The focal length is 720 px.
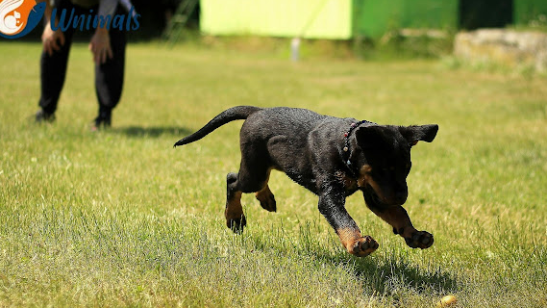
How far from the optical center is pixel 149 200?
523 centimetres

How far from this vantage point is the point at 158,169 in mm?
6235

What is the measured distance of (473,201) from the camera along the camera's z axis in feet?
19.0

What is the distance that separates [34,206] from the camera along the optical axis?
471 centimetres

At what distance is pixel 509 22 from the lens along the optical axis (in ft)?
65.8

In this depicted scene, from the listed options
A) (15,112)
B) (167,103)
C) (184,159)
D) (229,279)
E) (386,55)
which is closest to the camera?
(229,279)

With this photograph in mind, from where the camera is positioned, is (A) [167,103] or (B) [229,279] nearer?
(B) [229,279]

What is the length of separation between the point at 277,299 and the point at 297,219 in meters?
1.60

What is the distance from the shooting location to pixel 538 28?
52.2 ft

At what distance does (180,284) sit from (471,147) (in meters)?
5.24

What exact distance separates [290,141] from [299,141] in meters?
0.05

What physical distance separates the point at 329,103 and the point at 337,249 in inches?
278

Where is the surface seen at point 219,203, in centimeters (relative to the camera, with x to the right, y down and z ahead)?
(-39, 36, 526)

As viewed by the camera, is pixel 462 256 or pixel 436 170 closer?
pixel 462 256

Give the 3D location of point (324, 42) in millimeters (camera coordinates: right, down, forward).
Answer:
(1404, -3059, 19877)

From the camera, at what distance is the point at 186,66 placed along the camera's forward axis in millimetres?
16829

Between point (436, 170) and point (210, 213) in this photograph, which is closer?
point (210, 213)

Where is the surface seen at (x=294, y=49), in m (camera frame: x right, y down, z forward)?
(0.56, -2.76, 19.11)

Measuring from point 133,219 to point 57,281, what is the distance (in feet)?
3.64

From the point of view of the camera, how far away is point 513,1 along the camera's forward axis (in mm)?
19891

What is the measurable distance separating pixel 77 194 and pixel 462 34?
1383 centimetres

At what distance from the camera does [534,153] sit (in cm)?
765

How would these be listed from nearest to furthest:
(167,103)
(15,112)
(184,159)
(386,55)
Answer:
(184,159) < (15,112) < (167,103) < (386,55)
